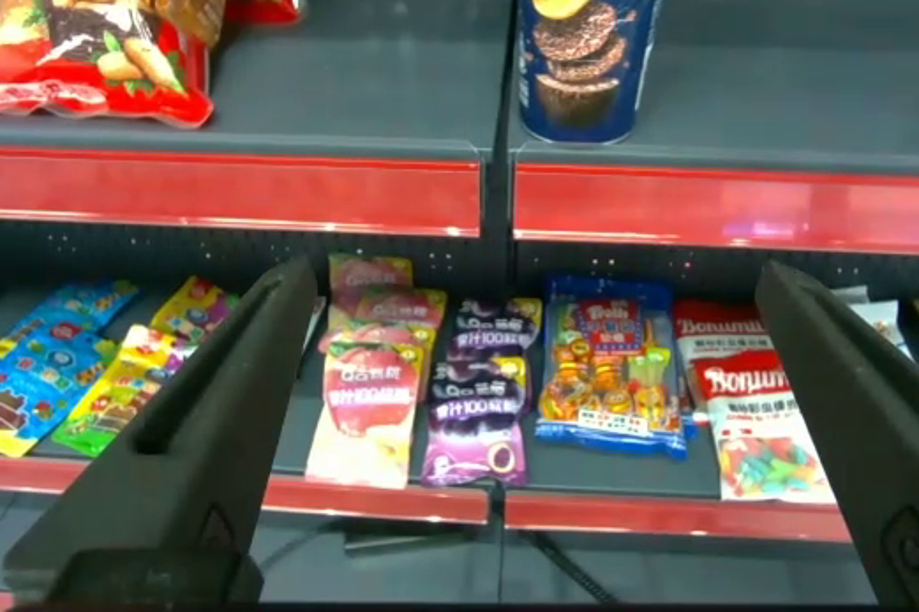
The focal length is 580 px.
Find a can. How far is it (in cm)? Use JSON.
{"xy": [590, 14], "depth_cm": 26.1}
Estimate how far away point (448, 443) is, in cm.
62.8
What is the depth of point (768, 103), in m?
0.340
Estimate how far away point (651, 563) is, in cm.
93.1
